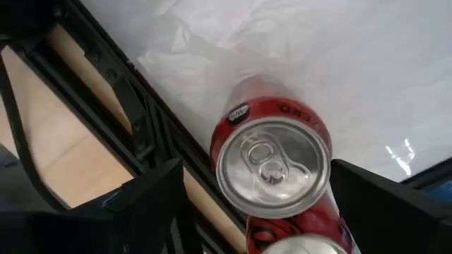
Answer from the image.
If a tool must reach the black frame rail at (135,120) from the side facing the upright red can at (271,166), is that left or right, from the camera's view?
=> Right
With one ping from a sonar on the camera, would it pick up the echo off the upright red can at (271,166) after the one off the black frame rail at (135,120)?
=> No
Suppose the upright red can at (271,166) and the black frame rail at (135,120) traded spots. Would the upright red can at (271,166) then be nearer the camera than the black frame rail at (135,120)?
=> No
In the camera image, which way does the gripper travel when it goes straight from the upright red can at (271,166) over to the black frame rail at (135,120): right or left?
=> Left
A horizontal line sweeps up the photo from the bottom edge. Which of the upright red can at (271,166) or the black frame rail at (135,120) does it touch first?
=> The upright red can
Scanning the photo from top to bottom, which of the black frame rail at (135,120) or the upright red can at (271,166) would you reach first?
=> The black frame rail
